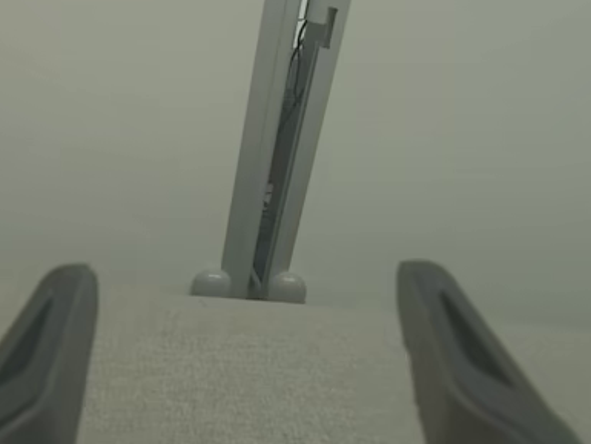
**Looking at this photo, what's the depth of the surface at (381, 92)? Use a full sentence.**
The distance from the camera to the surface at (381, 92) is 68.9 cm.

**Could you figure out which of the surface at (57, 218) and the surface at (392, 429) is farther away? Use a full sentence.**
Comparing the surface at (57, 218) with the surface at (392, 429), the object at greater depth is the surface at (57, 218).

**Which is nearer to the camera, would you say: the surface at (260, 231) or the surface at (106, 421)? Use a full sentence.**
Between the surface at (260, 231) and the surface at (106, 421), the lens is nearest to the surface at (106, 421).

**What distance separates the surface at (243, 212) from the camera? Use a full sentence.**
The z-distance from the camera to the surface at (243, 212) is 71.2 cm.

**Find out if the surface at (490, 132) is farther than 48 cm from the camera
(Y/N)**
Y

